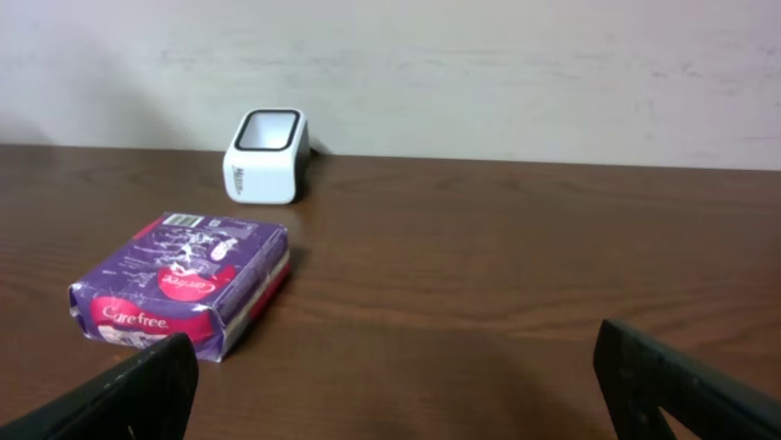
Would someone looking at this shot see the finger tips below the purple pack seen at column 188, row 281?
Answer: Yes
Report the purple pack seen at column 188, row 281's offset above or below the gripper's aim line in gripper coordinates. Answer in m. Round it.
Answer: 0.09 meters down
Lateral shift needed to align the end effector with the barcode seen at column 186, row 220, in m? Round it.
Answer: 0.18 meters left
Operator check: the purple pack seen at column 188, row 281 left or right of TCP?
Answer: Left
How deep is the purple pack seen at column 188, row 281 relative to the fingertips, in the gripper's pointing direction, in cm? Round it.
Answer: 16 centimeters
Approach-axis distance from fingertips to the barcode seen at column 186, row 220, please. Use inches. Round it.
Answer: 10 inches
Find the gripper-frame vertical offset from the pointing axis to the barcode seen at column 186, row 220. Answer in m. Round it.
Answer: 0.08 meters down
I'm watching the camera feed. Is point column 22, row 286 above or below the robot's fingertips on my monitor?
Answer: Above
